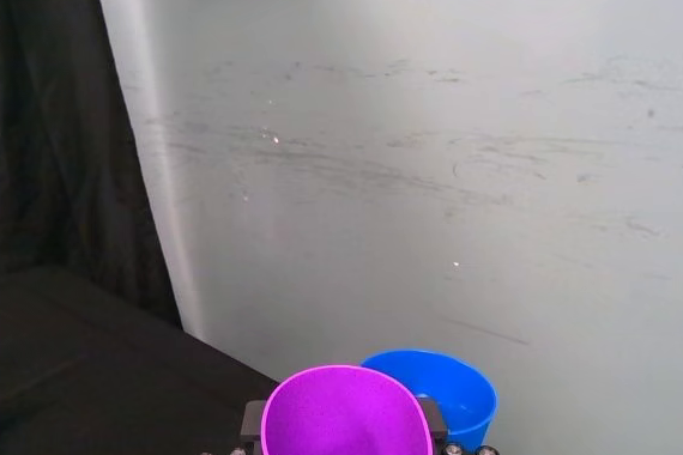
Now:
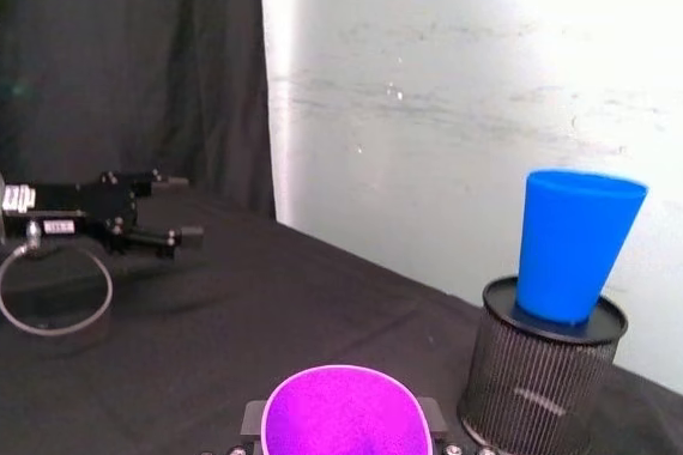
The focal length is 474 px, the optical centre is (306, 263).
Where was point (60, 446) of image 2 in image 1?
out of view
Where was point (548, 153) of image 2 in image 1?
[434, 202]
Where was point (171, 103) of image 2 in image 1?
[18, 173]
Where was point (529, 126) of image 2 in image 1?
[410, 173]
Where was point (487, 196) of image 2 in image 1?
[380, 247]
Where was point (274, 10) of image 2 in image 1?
[131, 48]
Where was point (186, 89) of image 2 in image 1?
[34, 153]
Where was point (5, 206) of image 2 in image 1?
out of view
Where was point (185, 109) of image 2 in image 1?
[37, 176]
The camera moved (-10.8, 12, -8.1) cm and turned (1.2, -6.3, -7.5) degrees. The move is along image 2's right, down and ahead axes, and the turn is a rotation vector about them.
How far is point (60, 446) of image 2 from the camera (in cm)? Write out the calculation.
Match in image 1: out of view, so can't triangulate
Estimated depth ≈ 30.1 cm
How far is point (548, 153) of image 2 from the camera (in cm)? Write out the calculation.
Match in image 1: (434, 202)
Lens distortion: small
Corrected for the turn = (434, 202) rotated by (-1.2, 6.3, 7.5) degrees = (498, 231)
Parallax in y = 231 − 153 = 78 px
Pixels from centre = 231 − 263 = -32 px
Depth = (focal length × move down − pixels from centre × move ahead) ÷ parallax = (474 × 12 − (-32) × (-8.1)) ÷ 78 = (5688 − 259.2) ÷ 78 = 5428.8 ÷ 78 = 69.6 cm
